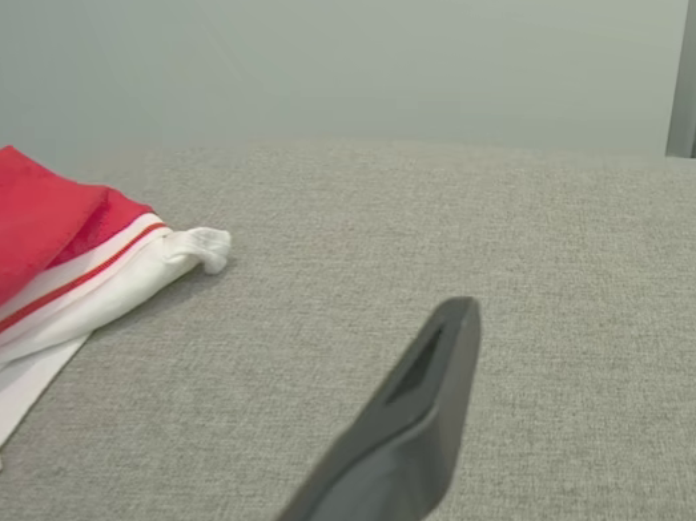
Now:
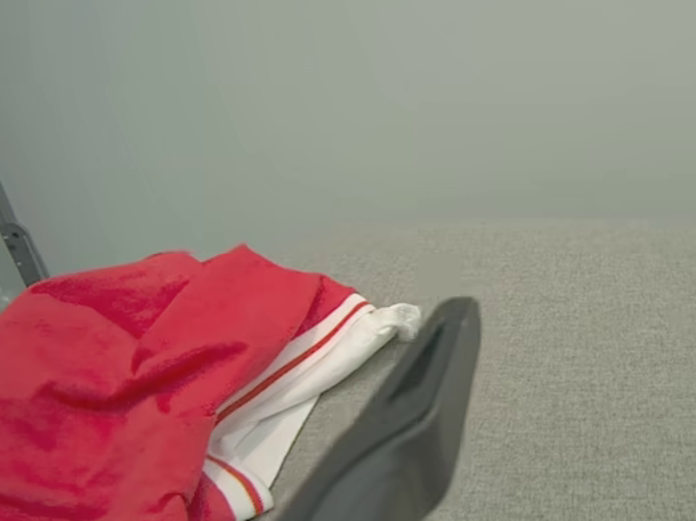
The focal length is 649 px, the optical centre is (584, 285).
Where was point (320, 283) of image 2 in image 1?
[103, 198]
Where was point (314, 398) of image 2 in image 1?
[82, 337]
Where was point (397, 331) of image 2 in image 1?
[197, 261]
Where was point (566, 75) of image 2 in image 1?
out of view
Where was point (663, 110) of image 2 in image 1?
[569, 35]
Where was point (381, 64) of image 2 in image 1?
out of view
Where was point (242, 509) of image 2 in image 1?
out of view
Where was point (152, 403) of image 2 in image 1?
out of view
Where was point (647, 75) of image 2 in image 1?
out of view
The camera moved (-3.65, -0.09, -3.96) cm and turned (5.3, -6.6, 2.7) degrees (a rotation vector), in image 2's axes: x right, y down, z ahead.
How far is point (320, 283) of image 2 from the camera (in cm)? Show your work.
Same point in image 1: (103, 198)
Lens distortion: too large to triangulate
Depth: about 33.8 cm
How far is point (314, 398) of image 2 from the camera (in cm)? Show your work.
Same point in image 1: (82, 337)
Lens distortion: too large to triangulate
Depth: about 30.7 cm
